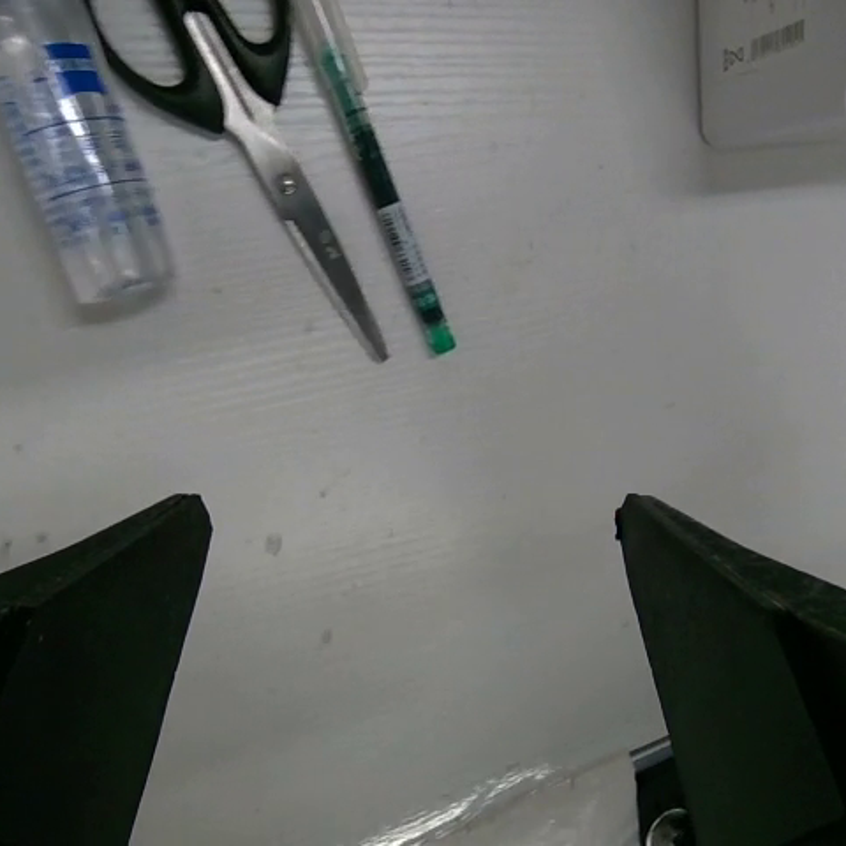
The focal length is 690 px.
### In this photo, which edge of the bottle located at (30, 44) faces toward the scissors: right or left?
right

### A person stands opposite the camera, facing it. Is 'reach left from the bottle located at (30, 44)' the right advice for getting the scissors?
yes

